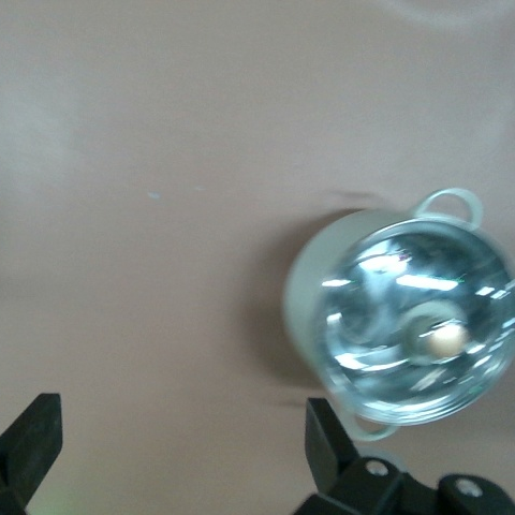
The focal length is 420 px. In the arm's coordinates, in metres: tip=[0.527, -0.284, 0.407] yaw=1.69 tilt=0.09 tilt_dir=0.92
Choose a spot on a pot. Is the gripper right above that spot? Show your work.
Pot: at (411, 322)
Going straight down, the gripper lands at: (184, 263)
Gap right in the picture: about 0.233 m
Gap up in the picture: about -0.043 m
Picture right, in the arm's axes = (cos(yaw), sin(yaw)) = (cos(1.69), sin(1.69)) = (-0.119, 0.993)
Picture up, in the arm's axes = (-sin(yaw), cos(yaw)) = (-0.993, -0.119)
Move = gap right * picture right + gap up * picture up = 0.233 * (-0.119, 0.993) + (-0.043) * (-0.993, -0.119) = (0.015, 0.236) m
Target = tip + move = (0.527, -0.284) + (0.015, 0.236) = (0.542, -0.048) m
Distance to move = sqrt(0.015^2 + 0.236^2) = 0.236 m
Lined up (within 0.02 m)? 0.236 >= 0.02, so no
